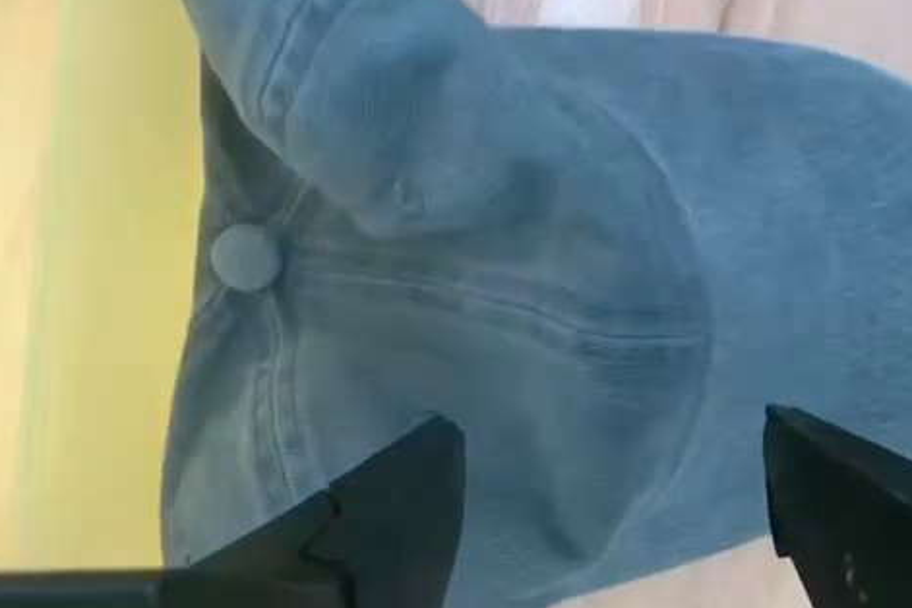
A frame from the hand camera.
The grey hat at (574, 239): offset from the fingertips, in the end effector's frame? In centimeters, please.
0.5 centimeters to the left; 2.6 centimeters up; 3.3 centimeters forward
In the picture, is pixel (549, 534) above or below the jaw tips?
below
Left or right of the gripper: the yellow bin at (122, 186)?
left
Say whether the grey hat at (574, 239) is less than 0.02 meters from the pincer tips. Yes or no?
no
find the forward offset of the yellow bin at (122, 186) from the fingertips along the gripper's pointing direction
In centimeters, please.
7.4 centimeters
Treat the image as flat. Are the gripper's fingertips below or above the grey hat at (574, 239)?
below
